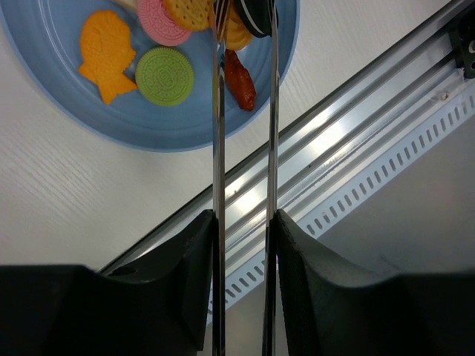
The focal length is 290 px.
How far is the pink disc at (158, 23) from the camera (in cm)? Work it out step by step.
Physical size ~ 2.0 cm
Opposite edges: (147, 34), (168, 15)
Size in pixels = sqrt((168 - 147)**2 + (34 - 15)**2) = 28 px
Distance = focal length * physical size / size in pixels = 290 * 2.0 / 28 = 20.7 cm
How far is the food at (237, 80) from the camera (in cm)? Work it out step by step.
Physical size ~ 1.9 cm
Opposite edges: (228, 85), (249, 75)
Size in pixels = sqrt((249 - 228)**2 + (85 - 75)**2) = 23 px
Distance = focal length * physical size / size in pixels = 290 * 1.9 / 23 = 24.0 cm
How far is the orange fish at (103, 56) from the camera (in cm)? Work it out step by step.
Physical size ~ 3.4 cm
Opposite edges: (83, 58), (134, 55)
Size in pixels = sqrt((134 - 83)**2 + (58 - 55)**2) = 51 px
Distance = focal length * physical size / size in pixels = 290 * 3.4 / 51 = 19.3 cm
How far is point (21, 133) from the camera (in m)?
0.221
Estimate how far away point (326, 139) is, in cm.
30.0
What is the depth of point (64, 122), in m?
0.226
